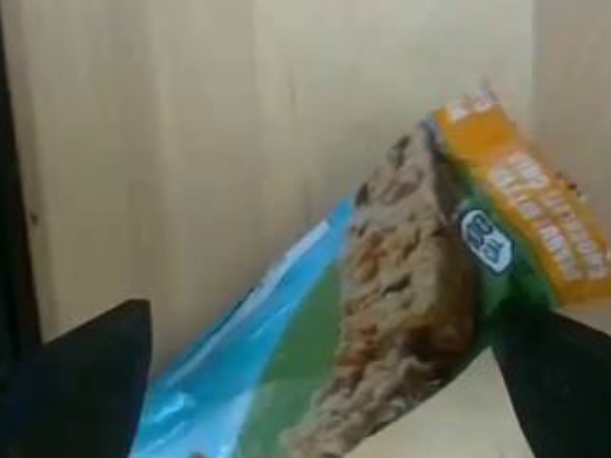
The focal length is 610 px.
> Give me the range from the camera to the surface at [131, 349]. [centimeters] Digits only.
9.4
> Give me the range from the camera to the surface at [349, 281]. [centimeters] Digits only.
9.5
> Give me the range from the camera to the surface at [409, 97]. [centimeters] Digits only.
10.2
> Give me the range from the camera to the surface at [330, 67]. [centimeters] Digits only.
10.4
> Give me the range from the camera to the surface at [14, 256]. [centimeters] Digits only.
11.9
